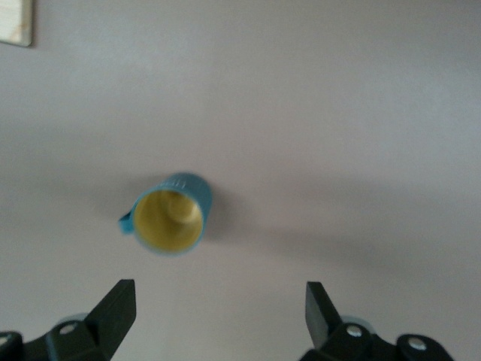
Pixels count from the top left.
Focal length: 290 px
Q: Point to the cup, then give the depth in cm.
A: (171, 216), 42.2 centimeters
